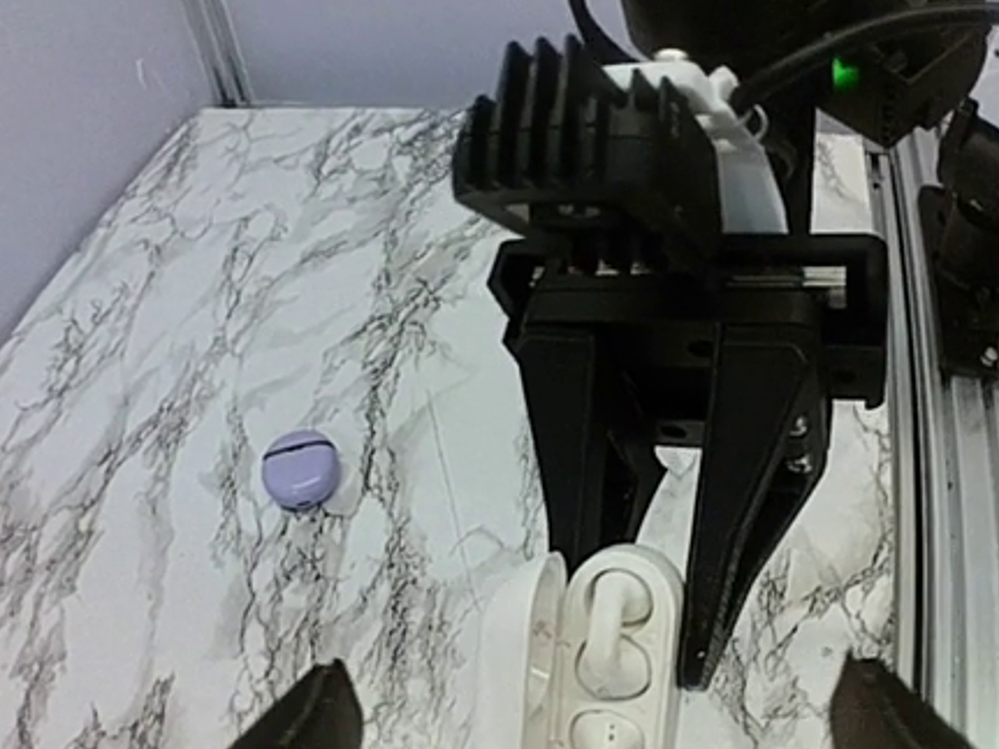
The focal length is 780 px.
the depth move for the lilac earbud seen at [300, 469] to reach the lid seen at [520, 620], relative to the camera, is closer
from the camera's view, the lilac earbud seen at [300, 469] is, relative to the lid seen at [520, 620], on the left.
